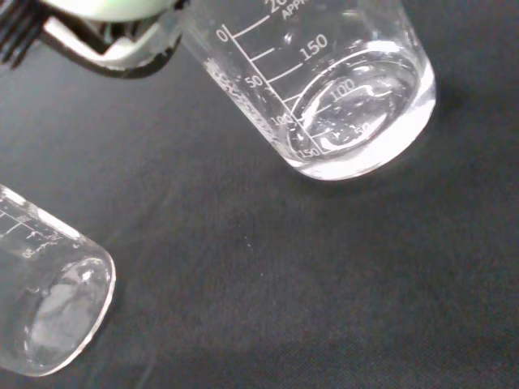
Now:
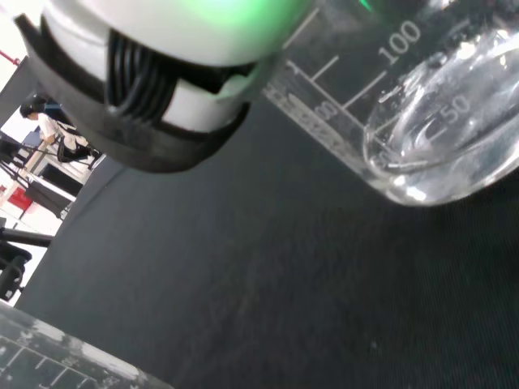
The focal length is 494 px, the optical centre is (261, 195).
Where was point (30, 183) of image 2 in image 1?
out of view
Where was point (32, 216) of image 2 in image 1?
out of view
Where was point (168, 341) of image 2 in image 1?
[102, 212]
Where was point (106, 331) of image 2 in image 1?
[46, 190]
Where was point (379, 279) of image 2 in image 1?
[265, 202]
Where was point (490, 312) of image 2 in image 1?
[319, 239]
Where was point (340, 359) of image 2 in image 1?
[226, 251]
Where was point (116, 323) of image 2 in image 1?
[55, 186]
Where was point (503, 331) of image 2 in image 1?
[322, 252]
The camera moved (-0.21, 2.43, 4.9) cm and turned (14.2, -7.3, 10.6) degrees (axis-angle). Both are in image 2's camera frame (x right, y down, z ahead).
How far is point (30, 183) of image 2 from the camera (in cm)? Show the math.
In image 1: out of view, so can't triangulate
Estimated depth ≈ 572.0 cm
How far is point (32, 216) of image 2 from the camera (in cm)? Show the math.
In image 1: out of view, so can't triangulate
Estimated depth ≈ 573.7 cm
